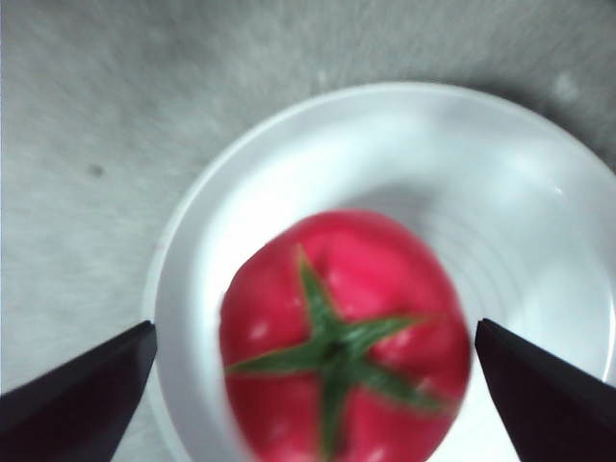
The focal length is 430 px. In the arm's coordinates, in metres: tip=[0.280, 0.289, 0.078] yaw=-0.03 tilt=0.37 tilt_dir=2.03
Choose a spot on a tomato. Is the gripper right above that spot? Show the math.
Tomato: pixel (346, 338)
Spot straight below the gripper: (319, 333)
Gap right in the image ≈ 0.010 m
Gap up in the image ≈ 0.006 m
Image right, in the arm's axes = (cos(yaw), sin(yaw)) = (cos(-0.03), sin(-0.03)) = (1.000, -0.030)
Image up, in the arm's axes = (-sin(yaw), cos(yaw)) = (0.030, 1.000)
Move = gap right × image right + gap up × image up = 0.010 × (1.000, -0.030) + 0.006 × (0.030, 1.000) = (0.010, 0.006) m
Goal = tip + move = (0.280, 0.289) + (0.010, 0.006) = (0.290, 0.295) m
Distance to move = √(0.010² + 0.006²) = 0.012 m
Lined up (within 0.02 m)? 0.012 < 0.02, so yes
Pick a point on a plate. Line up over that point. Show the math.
Plate: pixel (289, 165)
Spot straight below the gripper: (319, 333)
Gap right in the image ≈ -0.020 m
Gap up in the image ≈ 0.051 m
Image right, in the arm's axes = (cos(yaw), sin(yaw)) = (cos(-0.03), sin(-0.03)) = (1.000, -0.030)
Image up, in the arm's axes = (-sin(yaw), cos(yaw)) = (0.030, 1.000)
Move = gap right × image right + gap up × image up = -0.020 × (1.000, -0.030) + 0.051 × (0.030, 1.000) = (-0.018, 0.052) m
Goal = tip + move = (0.280, 0.289) + (-0.018, 0.052) = (0.262, 0.341) m
Distance to move = √((-0.018)² + 0.052²) = 0.055 m
Lined up to begin with (within 0.02 m)? 0.055 ≥ 0.02, so no
